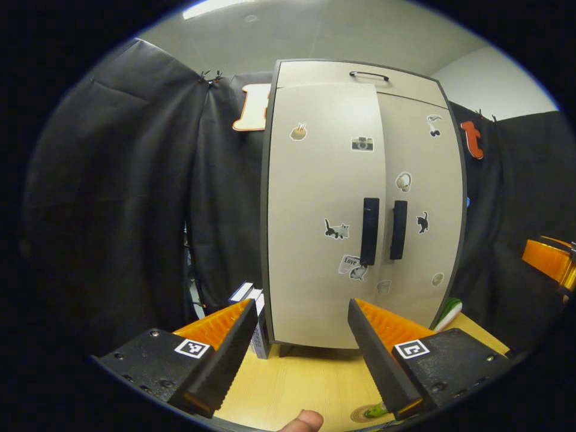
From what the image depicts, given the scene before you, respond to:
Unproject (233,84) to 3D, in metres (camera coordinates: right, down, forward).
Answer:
(-0.294, -0.753, 0.725)

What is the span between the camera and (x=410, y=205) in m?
0.36

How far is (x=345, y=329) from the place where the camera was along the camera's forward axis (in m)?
0.38

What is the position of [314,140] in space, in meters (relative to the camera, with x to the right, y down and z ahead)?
(0.049, -0.170, 0.351)

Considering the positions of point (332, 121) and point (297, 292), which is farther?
point (297, 292)

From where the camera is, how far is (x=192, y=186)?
778mm

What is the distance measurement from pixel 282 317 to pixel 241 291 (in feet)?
0.74

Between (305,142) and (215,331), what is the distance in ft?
1.23

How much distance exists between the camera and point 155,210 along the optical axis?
0.59 metres

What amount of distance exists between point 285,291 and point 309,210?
224 millimetres

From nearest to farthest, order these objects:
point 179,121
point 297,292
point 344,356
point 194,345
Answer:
point 194,345, point 297,292, point 344,356, point 179,121

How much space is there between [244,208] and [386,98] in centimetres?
70.5

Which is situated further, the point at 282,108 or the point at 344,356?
the point at 344,356

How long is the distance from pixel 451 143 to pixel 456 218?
222mm

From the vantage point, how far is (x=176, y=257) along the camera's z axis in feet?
2.29

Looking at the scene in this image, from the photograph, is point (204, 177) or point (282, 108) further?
point (204, 177)

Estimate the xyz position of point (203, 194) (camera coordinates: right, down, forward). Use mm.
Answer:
(-375, -107, 789)

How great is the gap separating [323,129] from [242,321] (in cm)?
37.0

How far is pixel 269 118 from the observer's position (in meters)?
0.42

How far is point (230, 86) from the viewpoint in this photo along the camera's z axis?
2.391 feet

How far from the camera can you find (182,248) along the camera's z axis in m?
0.76

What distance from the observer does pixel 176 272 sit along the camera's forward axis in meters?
0.69

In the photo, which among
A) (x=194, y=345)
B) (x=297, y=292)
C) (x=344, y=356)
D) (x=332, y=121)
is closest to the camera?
(x=194, y=345)
